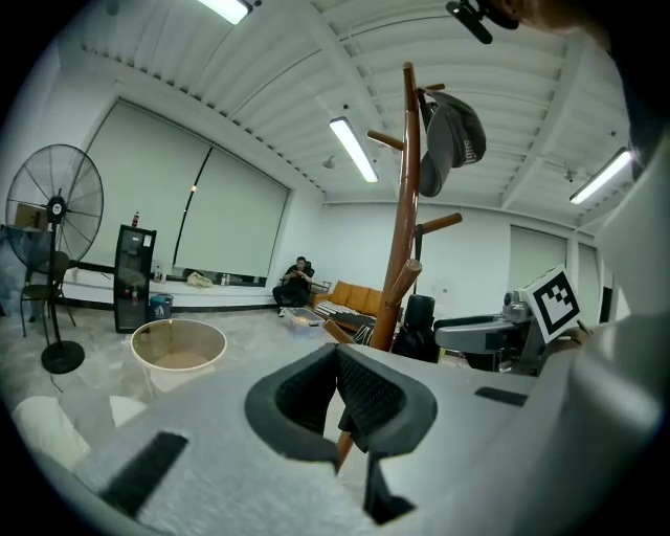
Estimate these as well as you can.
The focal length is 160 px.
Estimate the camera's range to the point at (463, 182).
2.08 metres
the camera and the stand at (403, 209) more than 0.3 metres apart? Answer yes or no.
No
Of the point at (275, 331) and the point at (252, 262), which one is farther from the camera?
The point at (252, 262)
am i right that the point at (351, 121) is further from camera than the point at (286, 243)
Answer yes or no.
No
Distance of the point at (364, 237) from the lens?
3.44 metres
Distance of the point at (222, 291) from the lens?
2.24 metres
